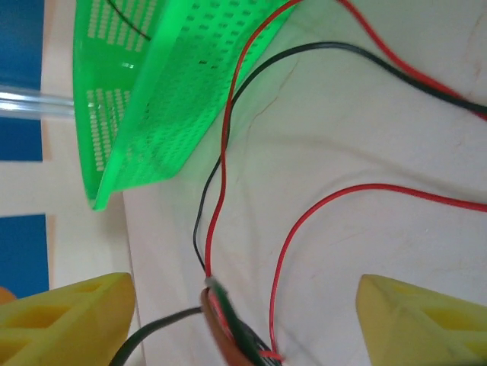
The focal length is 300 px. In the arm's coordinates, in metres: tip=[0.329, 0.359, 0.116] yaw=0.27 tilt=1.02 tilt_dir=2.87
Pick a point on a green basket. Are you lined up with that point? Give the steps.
Green basket: pixel (149, 97)
Where the gripper would land if lowered straight down: (405, 248)
Error right in the picture ≈ -0.110 m
Error up in the picture ≈ 0.085 m
Picture right, in the arm's axes = (cos(yaw), sin(yaw)) = (cos(0.27), sin(0.27)) = (0.964, 0.267)
Picture up, in the arm's axes = (-sin(yaw), cos(yaw)) = (-0.267, 0.964)
Move = error right × picture right + error up × picture up = -0.110 × (0.964, 0.267) + 0.085 × (-0.267, 0.964) = (-0.129, 0.053) m
Target = tip + move = (0.329, 0.359) + (-0.129, 0.053) = (0.200, 0.412) m
Distance to move = √((-0.129)² + 0.053²) = 0.139 m
Lined up (within 0.02 m)? 0.139 ≥ 0.02, so no
